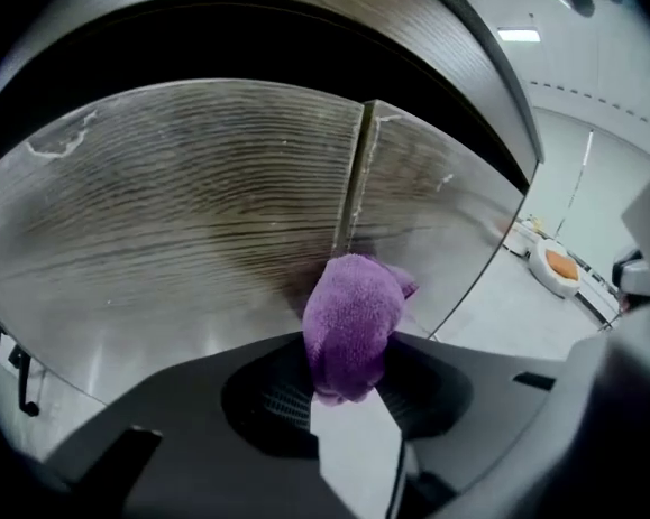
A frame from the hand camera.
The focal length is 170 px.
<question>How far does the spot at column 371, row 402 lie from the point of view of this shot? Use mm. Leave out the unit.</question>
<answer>466</answer>
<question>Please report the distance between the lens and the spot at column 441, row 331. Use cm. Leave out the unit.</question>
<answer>70.1</answer>
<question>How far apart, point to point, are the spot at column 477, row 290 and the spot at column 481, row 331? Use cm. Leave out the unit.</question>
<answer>41.5</answer>
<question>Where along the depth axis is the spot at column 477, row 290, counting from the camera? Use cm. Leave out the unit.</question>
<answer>96.8</answer>
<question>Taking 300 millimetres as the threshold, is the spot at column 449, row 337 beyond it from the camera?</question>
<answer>Yes</answer>
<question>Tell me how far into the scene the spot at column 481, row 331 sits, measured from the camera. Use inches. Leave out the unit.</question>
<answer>27.2</answer>
